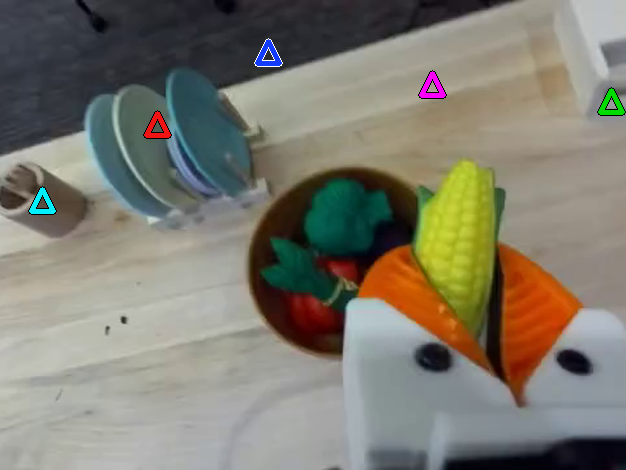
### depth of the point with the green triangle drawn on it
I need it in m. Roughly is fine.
0.40 meters.

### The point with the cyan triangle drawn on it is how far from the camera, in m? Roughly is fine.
0.48 meters.

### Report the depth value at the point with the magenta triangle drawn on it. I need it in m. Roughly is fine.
0.47 meters.

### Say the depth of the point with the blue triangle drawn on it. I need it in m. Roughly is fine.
1.73 meters.

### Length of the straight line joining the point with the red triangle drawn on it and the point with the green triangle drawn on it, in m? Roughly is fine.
0.40 meters.

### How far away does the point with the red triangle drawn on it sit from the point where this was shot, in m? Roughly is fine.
0.44 meters.

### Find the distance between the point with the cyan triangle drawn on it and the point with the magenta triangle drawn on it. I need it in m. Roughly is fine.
0.40 meters.

